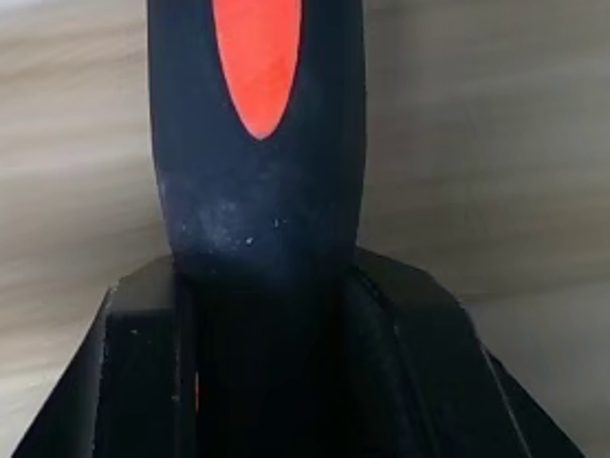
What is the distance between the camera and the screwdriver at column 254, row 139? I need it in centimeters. 8.7 cm, roughly.
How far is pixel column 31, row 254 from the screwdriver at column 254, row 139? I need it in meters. It comes to 0.053 m.
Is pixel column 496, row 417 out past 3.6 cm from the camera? yep
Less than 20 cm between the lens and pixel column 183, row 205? yep
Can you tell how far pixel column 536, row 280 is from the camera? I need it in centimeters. Looks like 12.0 cm.
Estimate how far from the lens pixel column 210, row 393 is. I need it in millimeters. It's about 86 mm away.
